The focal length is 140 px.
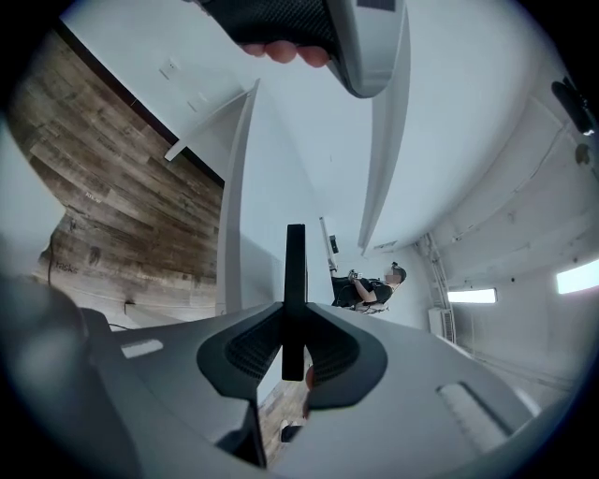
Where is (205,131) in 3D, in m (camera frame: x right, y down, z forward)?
(-0.569, -0.658, 0.648)

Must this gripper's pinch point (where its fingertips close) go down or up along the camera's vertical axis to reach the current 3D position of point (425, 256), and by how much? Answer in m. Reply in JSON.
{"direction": "down", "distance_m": 0.412}

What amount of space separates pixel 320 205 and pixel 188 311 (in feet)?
4.86

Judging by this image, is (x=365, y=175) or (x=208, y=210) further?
(x=365, y=175)

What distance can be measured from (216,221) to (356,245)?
9.027 ft

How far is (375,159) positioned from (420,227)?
2196 millimetres

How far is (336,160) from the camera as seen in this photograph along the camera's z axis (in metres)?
1.01

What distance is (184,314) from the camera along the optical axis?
626mm

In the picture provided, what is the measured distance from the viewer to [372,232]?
83.78 inches

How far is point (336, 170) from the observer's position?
3.618 ft

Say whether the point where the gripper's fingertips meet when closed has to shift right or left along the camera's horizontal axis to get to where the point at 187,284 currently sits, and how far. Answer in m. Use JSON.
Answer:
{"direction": "left", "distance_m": 0.662}

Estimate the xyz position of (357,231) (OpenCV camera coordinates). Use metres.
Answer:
(1.007, -0.119, 2.312)

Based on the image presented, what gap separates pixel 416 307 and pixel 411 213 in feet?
8.81

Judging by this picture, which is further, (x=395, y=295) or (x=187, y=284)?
(x=395, y=295)

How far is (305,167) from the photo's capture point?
1042 mm

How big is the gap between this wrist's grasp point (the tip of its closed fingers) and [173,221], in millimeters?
981

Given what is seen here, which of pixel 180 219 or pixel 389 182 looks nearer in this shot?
pixel 180 219

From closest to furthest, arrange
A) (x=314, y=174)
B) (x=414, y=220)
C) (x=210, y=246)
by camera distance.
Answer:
(x=210, y=246) < (x=314, y=174) < (x=414, y=220)

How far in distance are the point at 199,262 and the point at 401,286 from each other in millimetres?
4089

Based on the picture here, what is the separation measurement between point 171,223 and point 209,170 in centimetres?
50.9

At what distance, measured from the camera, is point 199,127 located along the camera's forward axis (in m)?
0.61

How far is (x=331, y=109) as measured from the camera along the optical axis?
2.132 ft

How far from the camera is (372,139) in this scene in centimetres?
84.9

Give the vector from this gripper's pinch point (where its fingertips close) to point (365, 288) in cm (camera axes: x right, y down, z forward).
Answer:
(81.0, 54.8, 143.6)

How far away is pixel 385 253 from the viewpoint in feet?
11.14

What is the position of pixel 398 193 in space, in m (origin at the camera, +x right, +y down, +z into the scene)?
(1.037, -0.471, 1.250)

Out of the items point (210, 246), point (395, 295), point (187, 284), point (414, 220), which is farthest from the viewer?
point (395, 295)
